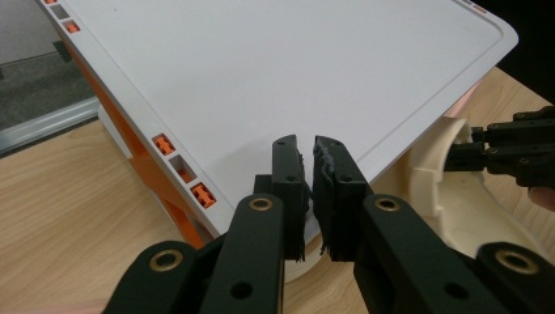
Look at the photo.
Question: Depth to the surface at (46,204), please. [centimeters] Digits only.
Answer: 25

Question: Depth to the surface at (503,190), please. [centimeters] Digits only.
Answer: 34

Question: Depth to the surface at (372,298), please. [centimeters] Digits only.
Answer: 7

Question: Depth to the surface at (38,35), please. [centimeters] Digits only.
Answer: 117

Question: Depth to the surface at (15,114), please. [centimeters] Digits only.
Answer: 101

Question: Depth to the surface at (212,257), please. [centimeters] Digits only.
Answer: 7

